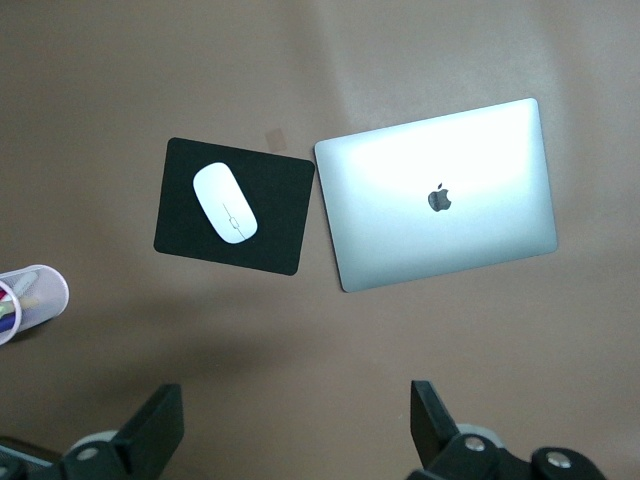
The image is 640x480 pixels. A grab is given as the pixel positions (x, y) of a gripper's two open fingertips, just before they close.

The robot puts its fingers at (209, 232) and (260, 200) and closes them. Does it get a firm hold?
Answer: Yes

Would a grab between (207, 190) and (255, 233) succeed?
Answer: No

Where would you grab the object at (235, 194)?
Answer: [[202, 215], [251, 190]]

